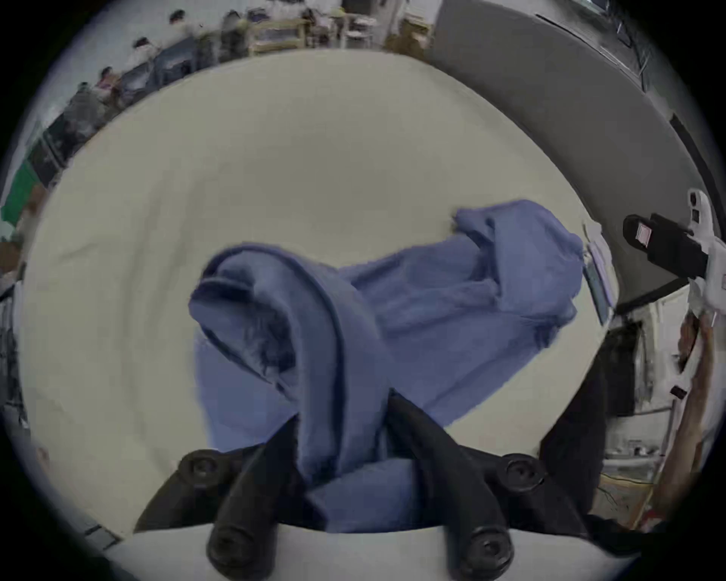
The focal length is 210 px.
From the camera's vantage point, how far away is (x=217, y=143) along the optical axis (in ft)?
0.72

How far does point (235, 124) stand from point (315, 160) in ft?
0.56

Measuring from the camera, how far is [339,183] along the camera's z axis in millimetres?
230

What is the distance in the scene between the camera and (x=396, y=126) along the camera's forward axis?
0.27 metres

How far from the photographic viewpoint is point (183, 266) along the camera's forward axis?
192mm

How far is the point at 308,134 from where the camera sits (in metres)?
0.24

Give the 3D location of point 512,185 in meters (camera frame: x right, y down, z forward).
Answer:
(0.262, -0.187, 0.290)

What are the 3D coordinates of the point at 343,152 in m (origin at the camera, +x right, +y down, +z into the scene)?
(-0.025, -0.178, 0.238)

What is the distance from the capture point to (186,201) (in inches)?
7.98

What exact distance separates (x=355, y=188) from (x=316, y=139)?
10.2 centimetres

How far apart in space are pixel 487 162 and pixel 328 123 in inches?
10.67

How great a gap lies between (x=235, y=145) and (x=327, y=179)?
0.16 metres

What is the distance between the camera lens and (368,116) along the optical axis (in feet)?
0.87

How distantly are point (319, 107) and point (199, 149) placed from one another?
0.20m

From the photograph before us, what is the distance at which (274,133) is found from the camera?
0.23 meters

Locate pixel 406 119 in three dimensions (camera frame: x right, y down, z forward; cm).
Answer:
(7.2, -28.6, 28.0)

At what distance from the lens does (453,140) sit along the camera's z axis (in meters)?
0.29

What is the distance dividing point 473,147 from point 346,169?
25.1 cm
